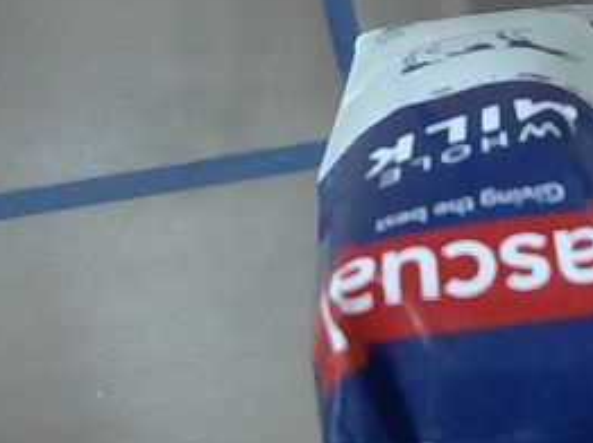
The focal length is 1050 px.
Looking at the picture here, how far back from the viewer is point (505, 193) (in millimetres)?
140

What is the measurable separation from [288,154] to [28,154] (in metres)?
0.09

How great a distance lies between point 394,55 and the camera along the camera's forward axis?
20.0 centimetres

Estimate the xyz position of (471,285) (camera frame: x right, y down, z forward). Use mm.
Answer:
(22, 8, 132)

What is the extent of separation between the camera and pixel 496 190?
141mm

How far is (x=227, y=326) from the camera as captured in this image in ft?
1.31

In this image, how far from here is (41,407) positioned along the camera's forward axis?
42.6 centimetres

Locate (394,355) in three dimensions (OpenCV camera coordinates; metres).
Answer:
(0.012, 0.017, 0.133)

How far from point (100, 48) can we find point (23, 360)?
12.8 cm

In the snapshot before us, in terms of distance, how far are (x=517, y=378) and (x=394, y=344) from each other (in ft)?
0.05

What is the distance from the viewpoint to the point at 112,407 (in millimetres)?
421

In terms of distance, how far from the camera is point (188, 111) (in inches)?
14.57

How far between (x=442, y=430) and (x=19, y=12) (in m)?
0.28

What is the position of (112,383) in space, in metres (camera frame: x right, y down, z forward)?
(-0.069, 0.060, 0.416)

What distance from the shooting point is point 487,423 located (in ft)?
0.42

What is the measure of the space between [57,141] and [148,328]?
7.7 cm

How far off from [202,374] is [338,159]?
0.799ft

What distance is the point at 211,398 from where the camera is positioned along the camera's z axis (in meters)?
0.41
